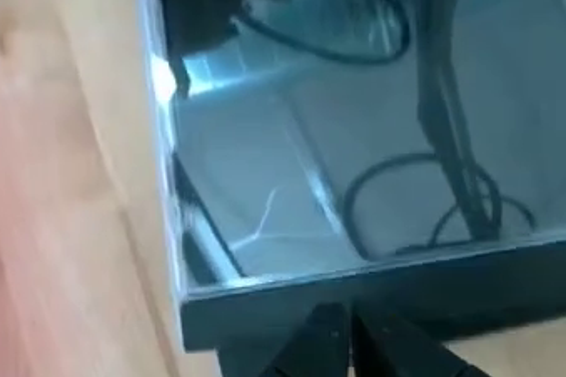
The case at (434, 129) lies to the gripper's right.
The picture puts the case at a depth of 13.0 centimetres.
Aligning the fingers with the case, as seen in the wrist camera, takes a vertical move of 3.1 centimetres up.
